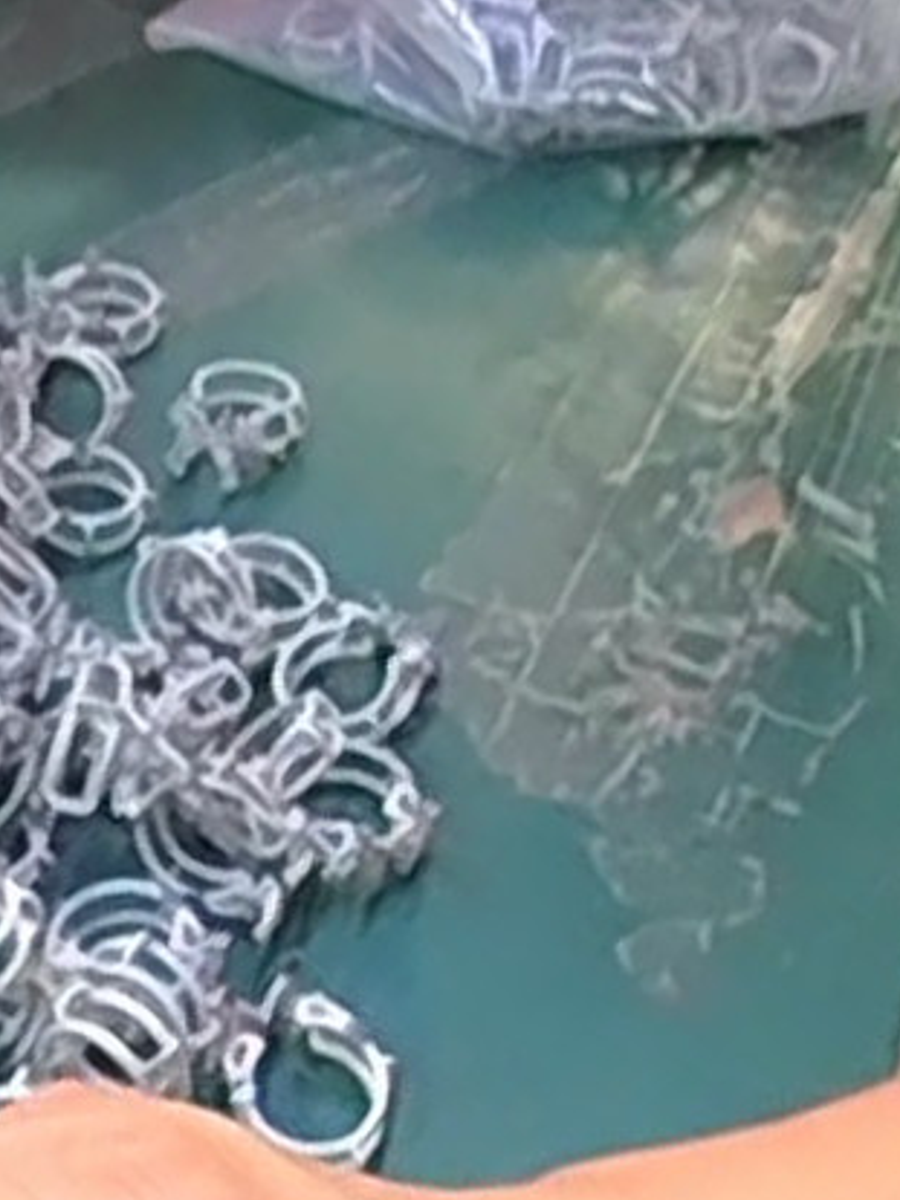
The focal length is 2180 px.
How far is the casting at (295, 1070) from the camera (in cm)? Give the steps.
Edges: (226, 1042), (393, 1108)
True span: about 2.8 cm
Apparent span = sqrt((393 - 226)^2 + (1108 - 1042)^2) = 180 px
Depth = focal length * true span / apparent span = 2180 * 2.8 / 180 = 33.9 cm
